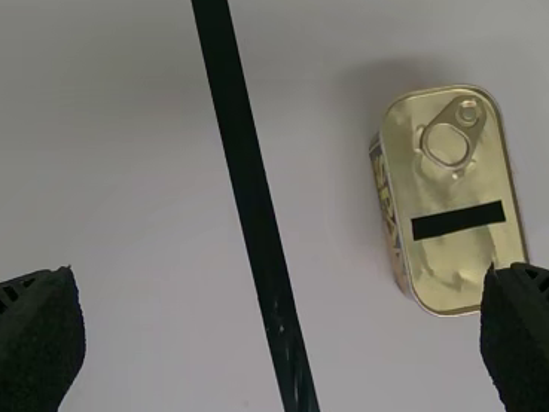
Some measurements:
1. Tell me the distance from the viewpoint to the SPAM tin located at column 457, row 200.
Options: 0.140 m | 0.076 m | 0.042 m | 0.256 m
0.256 m
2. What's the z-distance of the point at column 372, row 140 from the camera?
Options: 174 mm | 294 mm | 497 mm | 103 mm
294 mm
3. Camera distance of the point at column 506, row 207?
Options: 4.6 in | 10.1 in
10.1 in
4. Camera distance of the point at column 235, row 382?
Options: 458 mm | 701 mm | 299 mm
299 mm
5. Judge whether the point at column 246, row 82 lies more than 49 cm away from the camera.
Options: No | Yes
No
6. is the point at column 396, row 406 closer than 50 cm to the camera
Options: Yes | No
Yes
